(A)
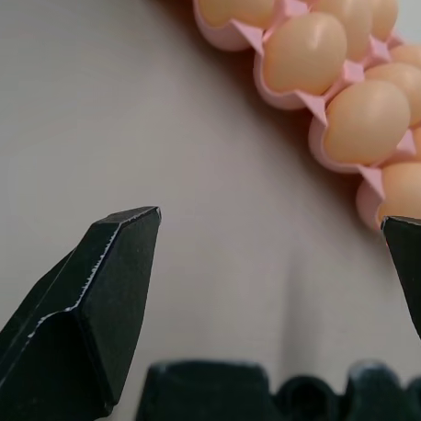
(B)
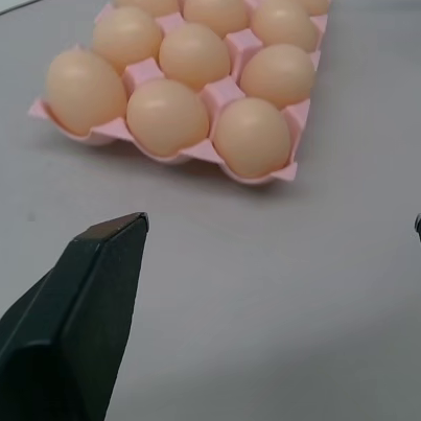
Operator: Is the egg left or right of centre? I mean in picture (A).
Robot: right
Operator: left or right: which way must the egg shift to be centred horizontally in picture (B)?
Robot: right
